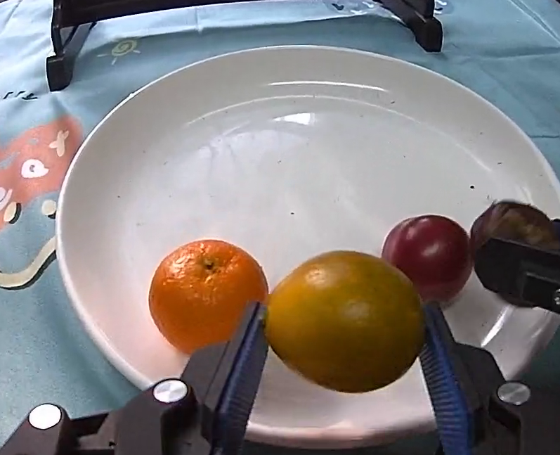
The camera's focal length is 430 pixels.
<question>farther from camera: the spot at (365, 77) or the spot at (20, 226)?</question>
<answer>the spot at (365, 77)</answer>
<question>Tell me the distance between the spot at (26, 103) and the spot at (365, 77).</question>
<answer>0.262 m</answer>
<question>What's the range from the camera to the spot at (26, 103)?</question>
<answer>0.289 m</answer>
<question>Find the distance between the spot at (6, 242) and the camera.</question>
<answer>0.206 m</answer>
<question>Quick one: depth of the spot at (199, 214)?</question>
<answer>0.221 m</answer>
<question>I'd like the distance from the camera to the spot at (315, 240).</question>
<answer>0.211 m</answer>
<question>Could you work out the distance between the spot at (315, 240) and the spot at (6, 242)?</question>
<answer>0.171 m</answer>
<question>0.3 m: is the spot at (252, 191) farther than that from the camera? (yes/no)</question>
<answer>no</answer>
